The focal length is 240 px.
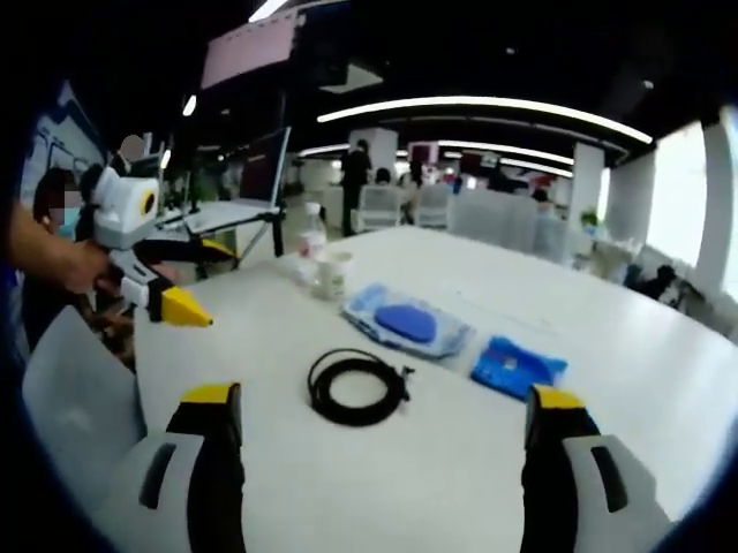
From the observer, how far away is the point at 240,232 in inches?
68.94

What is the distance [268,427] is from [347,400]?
3.90 inches

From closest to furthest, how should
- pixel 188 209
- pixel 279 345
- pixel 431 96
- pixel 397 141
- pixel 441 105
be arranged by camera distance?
1. pixel 279 345
2. pixel 188 209
3. pixel 431 96
4. pixel 441 105
5. pixel 397 141

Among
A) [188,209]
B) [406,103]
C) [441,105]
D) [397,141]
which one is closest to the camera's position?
[188,209]

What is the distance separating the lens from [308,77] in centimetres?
47.8

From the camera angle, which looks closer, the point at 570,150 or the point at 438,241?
the point at 438,241

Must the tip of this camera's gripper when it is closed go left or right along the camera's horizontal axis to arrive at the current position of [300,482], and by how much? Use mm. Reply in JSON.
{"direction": "left", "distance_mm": 83}

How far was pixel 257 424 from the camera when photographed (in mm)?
209

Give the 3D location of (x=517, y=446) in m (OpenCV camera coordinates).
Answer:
(0.149, 0.181, 0.189)

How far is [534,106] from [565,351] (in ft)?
13.669

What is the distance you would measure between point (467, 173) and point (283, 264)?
3215 millimetres

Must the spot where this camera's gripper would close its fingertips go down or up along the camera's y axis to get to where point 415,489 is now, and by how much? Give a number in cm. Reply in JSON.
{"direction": "down", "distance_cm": 13.3}

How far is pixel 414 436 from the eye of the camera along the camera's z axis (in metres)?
0.217

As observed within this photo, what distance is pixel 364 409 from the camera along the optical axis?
24.1 cm

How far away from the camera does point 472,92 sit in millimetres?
2863

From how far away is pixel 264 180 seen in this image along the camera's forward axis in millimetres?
644

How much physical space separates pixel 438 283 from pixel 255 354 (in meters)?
0.427

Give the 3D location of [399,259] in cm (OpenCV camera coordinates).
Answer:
(5.8, -6.1, 71.9)

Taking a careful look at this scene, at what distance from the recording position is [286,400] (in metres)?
0.248

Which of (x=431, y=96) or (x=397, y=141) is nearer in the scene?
(x=431, y=96)

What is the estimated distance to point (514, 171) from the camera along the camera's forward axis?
171.25 inches

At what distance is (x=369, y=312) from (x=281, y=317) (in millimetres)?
158

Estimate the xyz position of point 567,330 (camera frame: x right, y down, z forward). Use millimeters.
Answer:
(391, 103, 392)

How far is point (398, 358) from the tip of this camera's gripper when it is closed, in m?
0.212

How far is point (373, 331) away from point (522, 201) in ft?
3.786

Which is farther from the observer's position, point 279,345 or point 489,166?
point 489,166

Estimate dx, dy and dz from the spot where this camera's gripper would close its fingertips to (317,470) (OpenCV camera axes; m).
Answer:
(-0.069, 0.122, 0.044)
